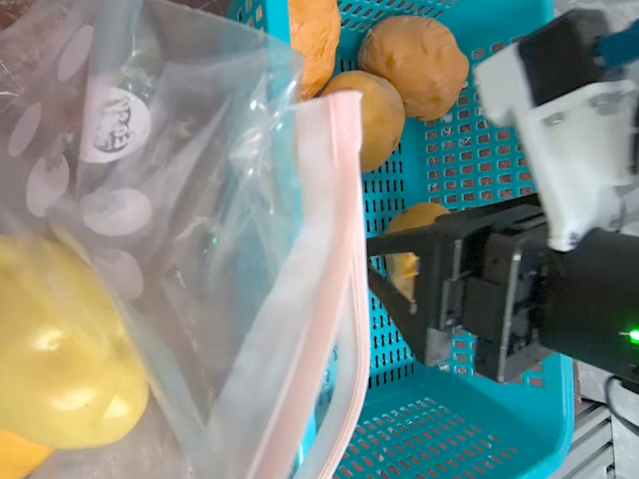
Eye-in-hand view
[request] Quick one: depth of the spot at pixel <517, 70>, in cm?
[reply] About 22.8 centimeters.
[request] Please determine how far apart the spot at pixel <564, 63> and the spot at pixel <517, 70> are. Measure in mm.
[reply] About 18 millimeters.
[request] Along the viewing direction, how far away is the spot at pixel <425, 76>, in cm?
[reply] About 36.6 centimeters.
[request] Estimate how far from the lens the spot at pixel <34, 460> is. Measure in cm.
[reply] About 18.6 centimeters.
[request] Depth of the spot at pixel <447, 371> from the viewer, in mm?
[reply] About 438 millimeters.
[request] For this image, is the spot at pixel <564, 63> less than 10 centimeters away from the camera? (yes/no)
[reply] No.
